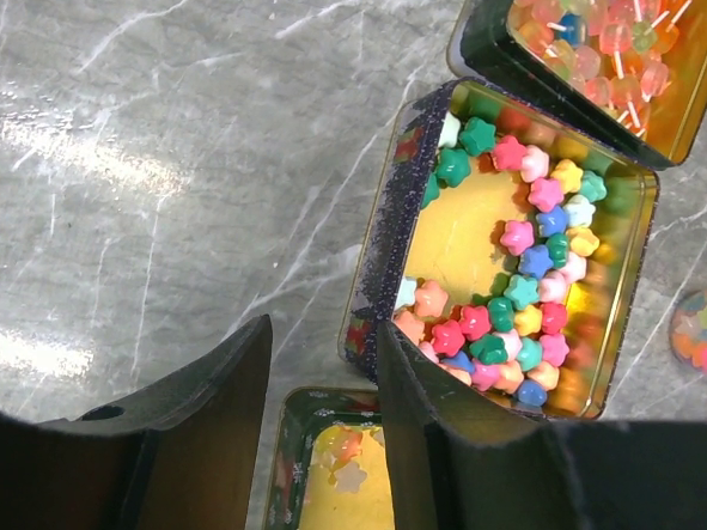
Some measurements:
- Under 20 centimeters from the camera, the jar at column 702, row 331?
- No.
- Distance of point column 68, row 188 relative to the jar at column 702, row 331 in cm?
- 46.1 centimeters.
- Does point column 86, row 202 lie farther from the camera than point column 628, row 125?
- No.
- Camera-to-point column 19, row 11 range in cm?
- 21.4 centimeters.
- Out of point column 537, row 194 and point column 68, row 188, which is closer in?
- Point column 68, row 188.
